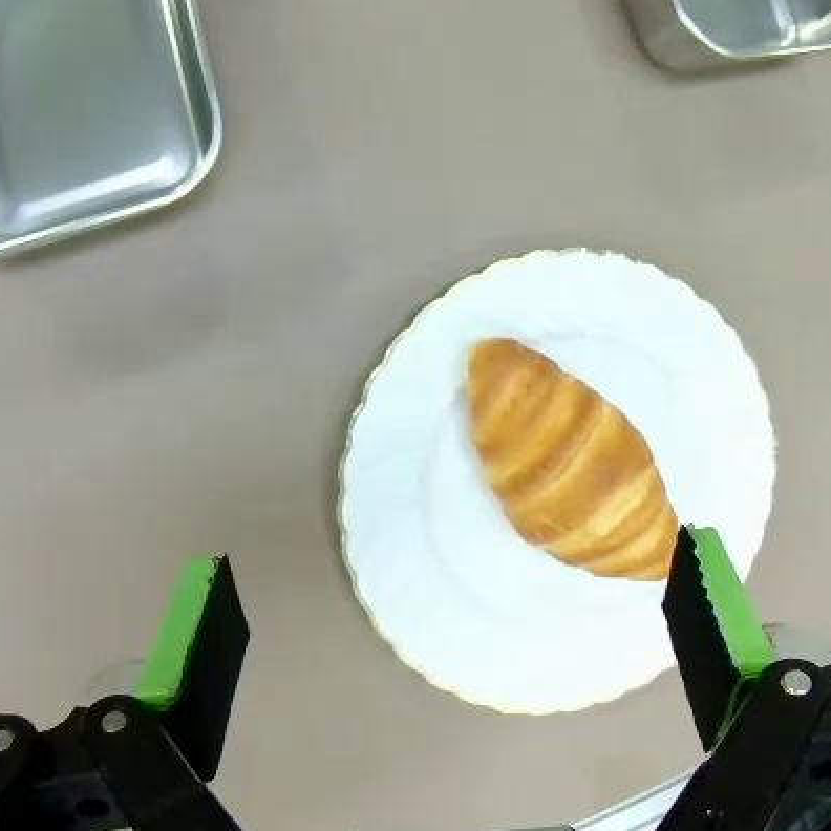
**To grasp the bread seen at <571, 473>, what opening width is needed (millimetres)?**
Best guess: 67 mm.

**Tell me the distance from the camera to the bread seen at <571, 473>. In millimetres, please.**
It's 310 mm away.

